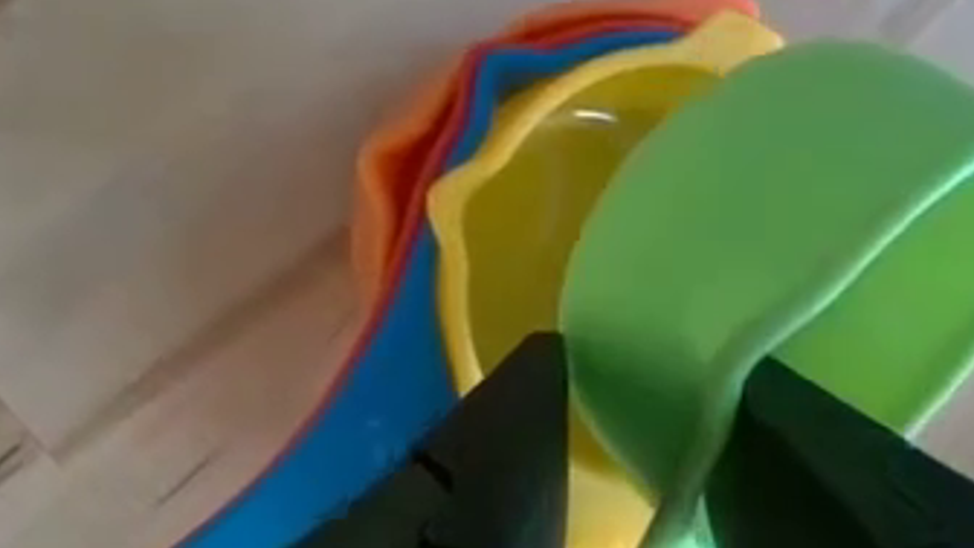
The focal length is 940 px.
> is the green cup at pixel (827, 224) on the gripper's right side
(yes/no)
yes
